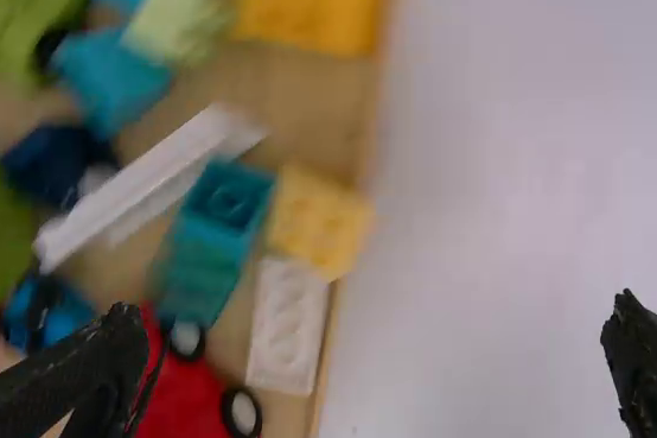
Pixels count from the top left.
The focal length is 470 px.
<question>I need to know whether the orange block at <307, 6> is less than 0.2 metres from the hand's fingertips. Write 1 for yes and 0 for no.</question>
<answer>1</answer>
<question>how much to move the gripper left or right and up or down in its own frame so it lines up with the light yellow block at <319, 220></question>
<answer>You'd move 0.020 metres left and 0.034 metres down.</answer>
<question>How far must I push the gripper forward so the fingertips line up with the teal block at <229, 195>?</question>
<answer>0.107 metres along the approach axis.</answer>
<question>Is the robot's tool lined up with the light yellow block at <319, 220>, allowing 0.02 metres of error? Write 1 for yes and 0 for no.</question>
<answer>0</answer>
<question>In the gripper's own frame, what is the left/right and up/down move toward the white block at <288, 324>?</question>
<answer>To center the white block at <288, 324> on the tool axis, the gripper moves 0.037 metres left and 0.092 metres down.</answer>
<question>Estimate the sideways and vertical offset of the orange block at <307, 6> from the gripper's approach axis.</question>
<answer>Move the gripper 0.025 metres left and 0.047 metres up.</answer>
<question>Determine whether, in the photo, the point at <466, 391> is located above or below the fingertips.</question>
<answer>The point at <466, 391> appears below the fingertips in the photo.</answer>
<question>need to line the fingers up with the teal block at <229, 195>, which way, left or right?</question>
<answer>Left!</answer>
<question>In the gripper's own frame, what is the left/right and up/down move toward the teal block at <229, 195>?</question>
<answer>To center the teal block at <229, 195> on the tool axis, the gripper moves 0.061 metres left and 0.030 metres down.</answer>
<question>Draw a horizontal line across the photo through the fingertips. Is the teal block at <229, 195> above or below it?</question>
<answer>The teal block at <229, 195> appears above the fingertips in the photo.</answer>
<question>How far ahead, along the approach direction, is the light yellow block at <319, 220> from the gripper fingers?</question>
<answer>Roughly 0.093 metres.</answer>
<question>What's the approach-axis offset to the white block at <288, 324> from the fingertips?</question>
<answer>Still 0.092 metres.</answer>
